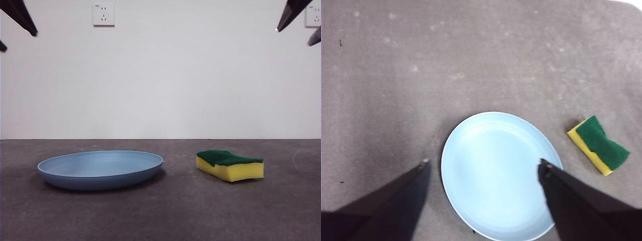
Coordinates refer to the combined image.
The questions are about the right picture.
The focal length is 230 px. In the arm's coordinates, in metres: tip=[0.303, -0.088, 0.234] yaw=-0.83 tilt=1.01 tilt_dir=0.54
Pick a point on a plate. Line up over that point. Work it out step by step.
Plate: pixel (491, 201)
Spot straight below the gripper: (436, 239)
Gap right in the picture ≈ 0.074 m
Gap up in the picture ≈ 0.051 m
Picture right, in the arm's axes = (cos(yaw), sin(yaw)) = (cos(-0.83), sin(-0.83)) = (0.675, -0.738)
Picture up, in the arm's axes = (-sin(yaw), cos(yaw)) = (0.738, 0.675)
Move = gap right × picture right + gap up × picture up = 0.074 × (0.675, -0.738) + 0.051 × (0.738, 0.675) = (0.088, -0.020) m
Goal = tip + move = (0.303, -0.088) + (0.088, -0.020) = (0.391, -0.108) m
Length of the move = √(0.088² + (-0.020)²) = 0.090 m
Lined up before the move (within 0.02 m)? 0.090 ≥ 0.02, so no
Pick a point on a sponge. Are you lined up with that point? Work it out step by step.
Sponge: pixel (599, 144)
Spot straight below the gripper: (436, 239)
Gap right in the picture ≈ 0.273 m
Gap up in the picture ≈ 0.161 m
Picture right, in the arm's axes = (cos(yaw), sin(yaw)) = (cos(-0.83), sin(-0.83)) = (0.675, -0.738)
Picture up, in the arm's axes = (-sin(yaw), cos(yaw)) = (0.738, 0.675)
Move = gap right × picture right + gap up × picture up = 0.273 × (0.675, -0.738) + 0.161 × (0.738, 0.675) = (0.303, -0.093) m
Goal = tip + move = (0.303, -0.088) + (0.303, -0.093) = (0.606, -0.181) m
Length of the move = √(0.303² + (-0.093)²) = 0.317 m
Lined up (within 0.02 m)? 0.317 ≥ 0.02, so no
